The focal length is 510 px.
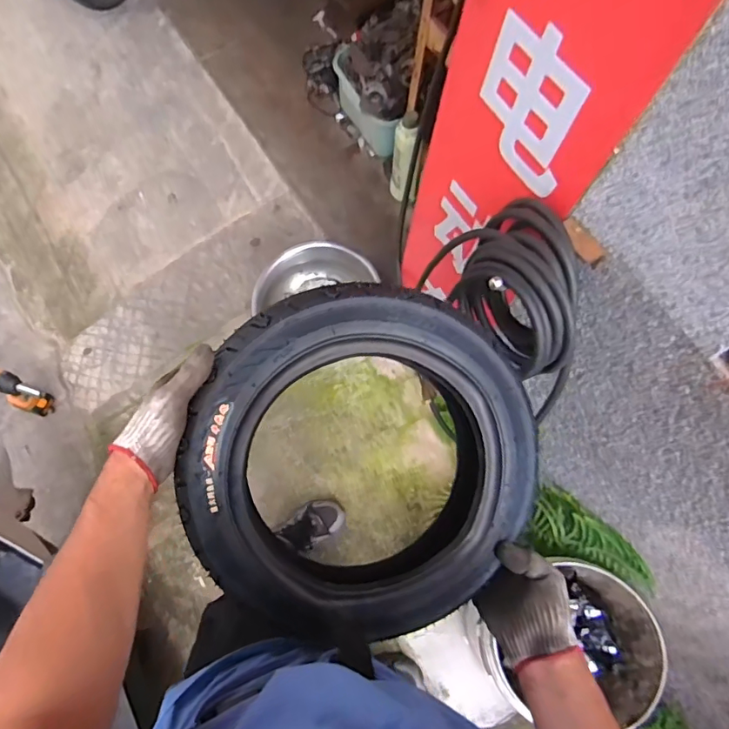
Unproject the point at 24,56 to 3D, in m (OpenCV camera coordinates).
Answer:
(-1.477, -1.324, 2.194)

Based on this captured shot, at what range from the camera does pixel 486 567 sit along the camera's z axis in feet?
1.837

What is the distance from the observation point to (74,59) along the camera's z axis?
210.0 cm

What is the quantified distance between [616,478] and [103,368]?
152.4 centimetres

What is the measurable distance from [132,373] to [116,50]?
1.408 meters

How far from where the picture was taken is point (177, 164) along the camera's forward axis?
185.6cm

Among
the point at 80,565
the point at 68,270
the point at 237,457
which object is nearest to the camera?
the point at 80,565

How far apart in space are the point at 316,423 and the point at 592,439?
0.773 meters

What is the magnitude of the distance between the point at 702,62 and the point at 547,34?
0.181 meters

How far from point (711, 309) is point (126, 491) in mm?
650

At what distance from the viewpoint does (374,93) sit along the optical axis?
169.6 cm

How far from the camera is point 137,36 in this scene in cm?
212.8

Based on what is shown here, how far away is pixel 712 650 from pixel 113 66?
8.624 feet

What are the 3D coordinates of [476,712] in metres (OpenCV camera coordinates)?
(0.282, 0.888, 1.259)

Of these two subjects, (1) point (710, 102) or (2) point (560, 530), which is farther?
(2) point (560, 530)

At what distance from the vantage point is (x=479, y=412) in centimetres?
53.9

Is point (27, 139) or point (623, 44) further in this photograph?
point (27, 139)

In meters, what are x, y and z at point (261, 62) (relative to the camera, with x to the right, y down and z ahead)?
(-0.420, -1.182, 2.106)

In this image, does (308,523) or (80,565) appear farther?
(308,523)

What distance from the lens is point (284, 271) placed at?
153.9 centimetres

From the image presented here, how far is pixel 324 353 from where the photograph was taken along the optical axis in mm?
509

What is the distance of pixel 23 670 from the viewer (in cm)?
30.2

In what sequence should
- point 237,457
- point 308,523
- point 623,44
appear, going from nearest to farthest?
point 237,457
point 623,44
point 308,523
